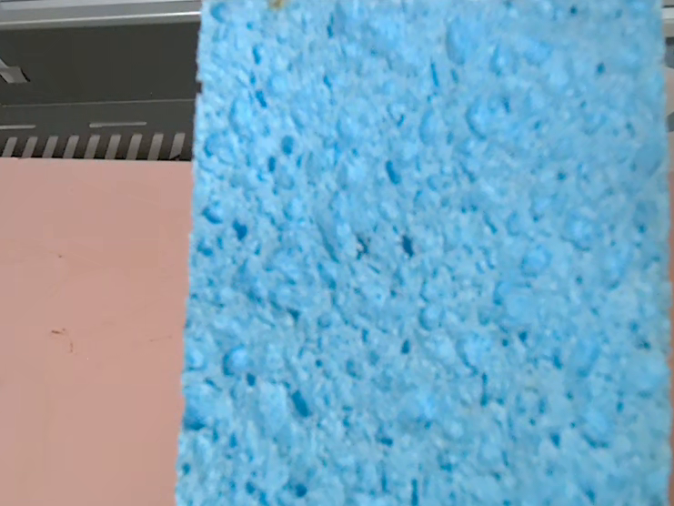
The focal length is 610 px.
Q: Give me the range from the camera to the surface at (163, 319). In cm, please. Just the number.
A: 19.1
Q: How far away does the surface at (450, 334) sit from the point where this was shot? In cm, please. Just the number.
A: 8.4
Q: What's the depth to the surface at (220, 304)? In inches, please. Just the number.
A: 3.5
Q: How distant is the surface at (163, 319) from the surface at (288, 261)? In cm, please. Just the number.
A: 11.3
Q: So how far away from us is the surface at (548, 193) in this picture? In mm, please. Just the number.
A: 84
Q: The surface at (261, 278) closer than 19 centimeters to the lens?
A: Yes
